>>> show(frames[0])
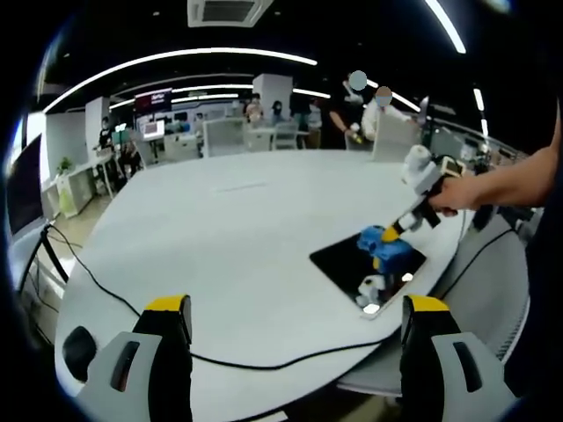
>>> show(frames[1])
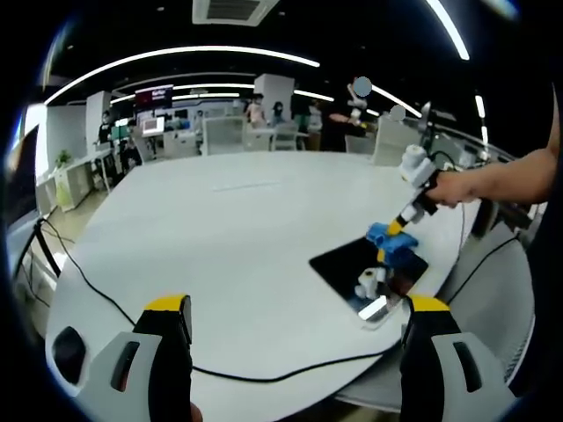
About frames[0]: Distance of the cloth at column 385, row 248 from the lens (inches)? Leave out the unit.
12.8
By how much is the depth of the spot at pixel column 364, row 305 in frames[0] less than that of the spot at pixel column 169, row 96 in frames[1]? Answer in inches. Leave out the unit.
63.5
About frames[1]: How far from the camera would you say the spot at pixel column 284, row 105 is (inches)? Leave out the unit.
184.5
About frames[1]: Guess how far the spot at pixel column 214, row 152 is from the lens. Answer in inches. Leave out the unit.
69.6
